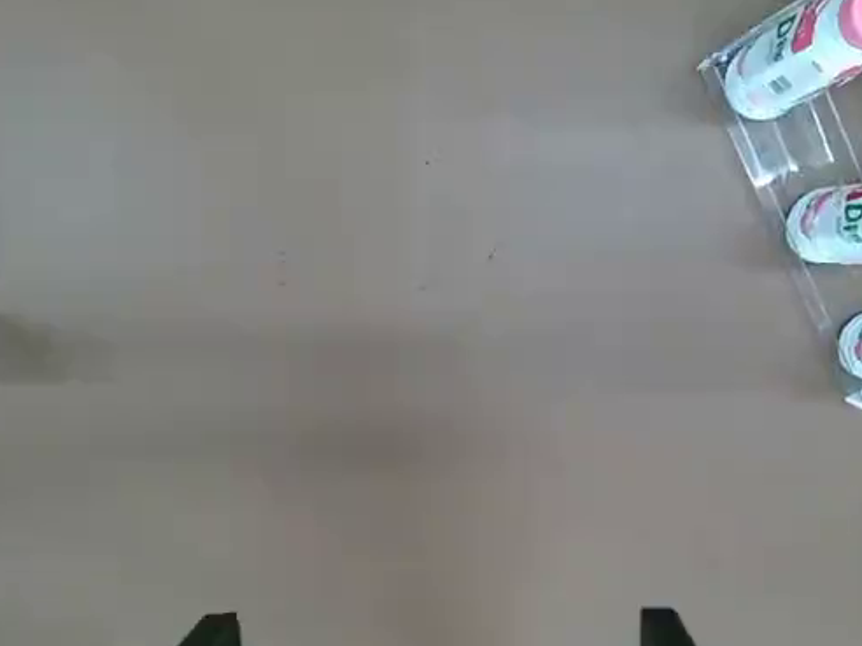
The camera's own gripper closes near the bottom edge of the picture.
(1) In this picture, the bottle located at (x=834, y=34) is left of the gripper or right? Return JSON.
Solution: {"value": "right"}
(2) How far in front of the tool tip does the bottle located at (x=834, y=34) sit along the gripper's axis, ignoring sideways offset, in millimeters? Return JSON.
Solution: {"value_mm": 296}
